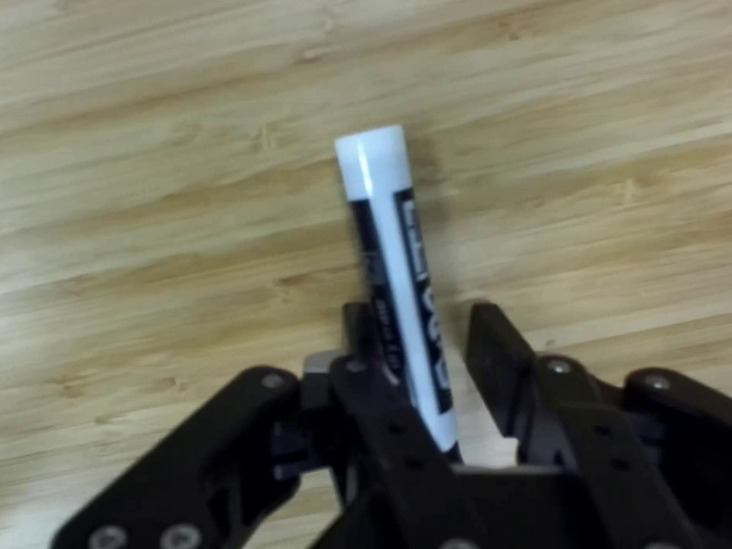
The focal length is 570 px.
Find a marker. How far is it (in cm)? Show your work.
Pixel: (385, 215)
Opposite edges: (373, 303), (432, 292)
Size in the image = √((432 − 373)² + (303 − 292)²) = 60 px
Physical size ≈ 1.7 cm
Distance from the camera = focal length × physical size / size in the image = 570 × 1.7 / 60 = 16.1 cm
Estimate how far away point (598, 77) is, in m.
0.160
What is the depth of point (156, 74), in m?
0.159
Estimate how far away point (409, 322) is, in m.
0.156
